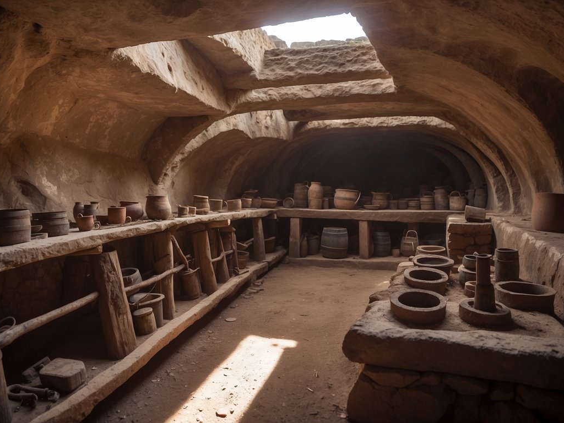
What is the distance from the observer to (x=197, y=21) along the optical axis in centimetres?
252

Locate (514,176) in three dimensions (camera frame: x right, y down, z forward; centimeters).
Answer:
(375, -57, 619)

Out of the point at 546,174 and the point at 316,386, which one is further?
the point at 546,174

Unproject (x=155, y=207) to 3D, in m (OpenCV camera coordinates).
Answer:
(-1.52, -0.05, 4.39)

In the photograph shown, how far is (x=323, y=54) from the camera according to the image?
464 centimetres

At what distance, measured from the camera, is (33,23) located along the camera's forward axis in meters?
2.42

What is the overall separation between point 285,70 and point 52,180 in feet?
9.96

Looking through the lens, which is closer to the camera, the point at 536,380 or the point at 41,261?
the point at 536,380

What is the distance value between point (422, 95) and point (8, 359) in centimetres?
543

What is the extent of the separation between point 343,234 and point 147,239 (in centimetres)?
468

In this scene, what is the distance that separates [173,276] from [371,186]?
8.86 meters

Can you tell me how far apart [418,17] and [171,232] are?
11.2 feet

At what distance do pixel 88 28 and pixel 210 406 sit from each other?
2.98 m

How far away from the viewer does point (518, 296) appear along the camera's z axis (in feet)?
9.05

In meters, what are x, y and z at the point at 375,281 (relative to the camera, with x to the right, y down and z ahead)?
(1.69, 1.28, 6.81)

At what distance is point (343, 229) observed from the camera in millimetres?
8268

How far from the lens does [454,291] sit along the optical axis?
12.3 ft

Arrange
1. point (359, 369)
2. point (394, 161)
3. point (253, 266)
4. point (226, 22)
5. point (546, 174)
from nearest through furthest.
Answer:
point (226, 22) → point (359, 369) → point (546, 174) → point (253, 266) → point (394, 161)

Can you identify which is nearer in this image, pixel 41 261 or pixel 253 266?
pixel 41 261

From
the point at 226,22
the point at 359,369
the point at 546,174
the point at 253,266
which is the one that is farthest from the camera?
the point at 253,266

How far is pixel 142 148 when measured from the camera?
529 cm

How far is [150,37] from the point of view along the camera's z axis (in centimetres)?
270

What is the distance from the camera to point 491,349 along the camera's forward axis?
216cm
